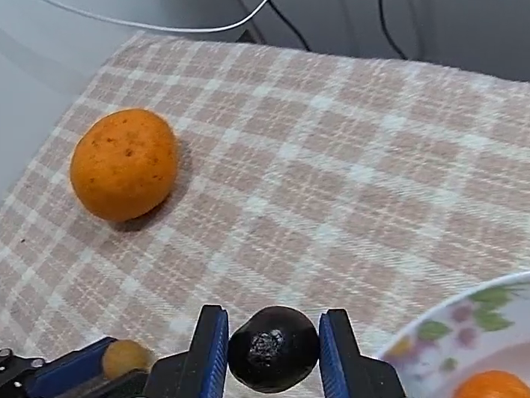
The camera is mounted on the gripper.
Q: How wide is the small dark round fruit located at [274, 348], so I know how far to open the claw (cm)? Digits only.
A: 2.3
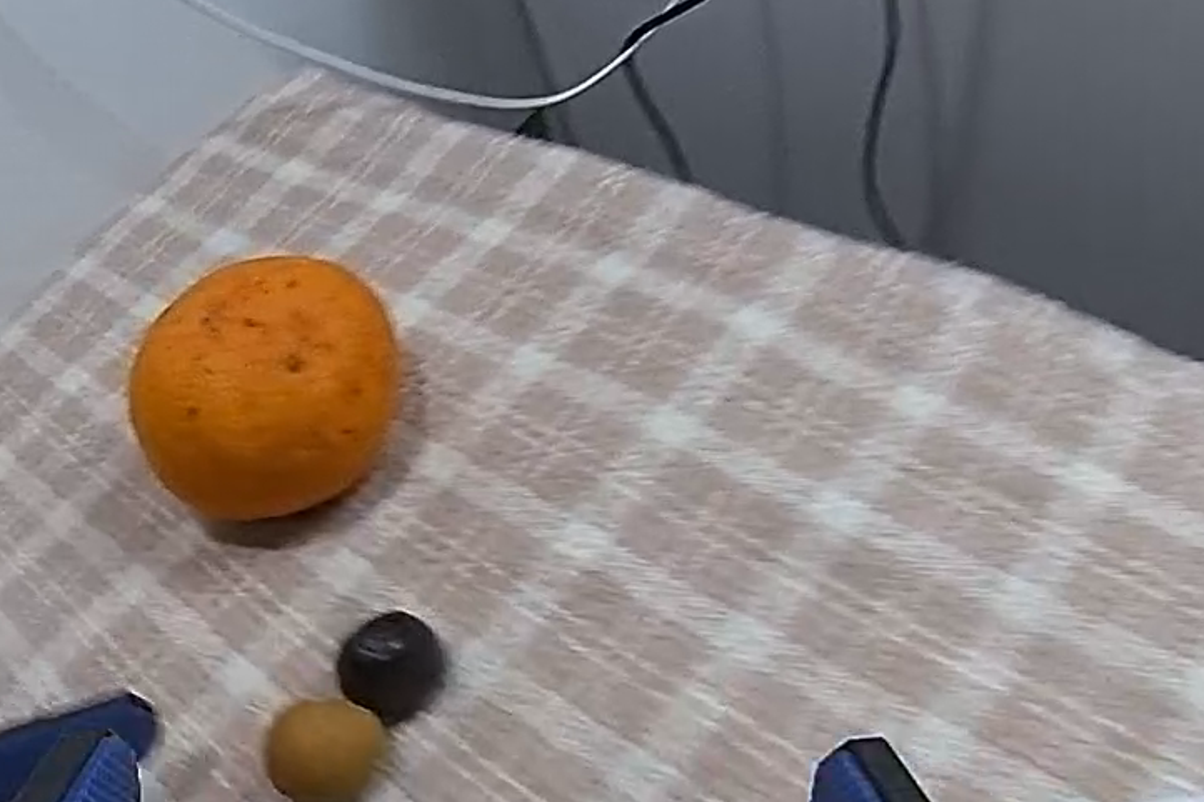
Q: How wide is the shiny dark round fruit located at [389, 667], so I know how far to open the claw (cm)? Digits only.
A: 2.3
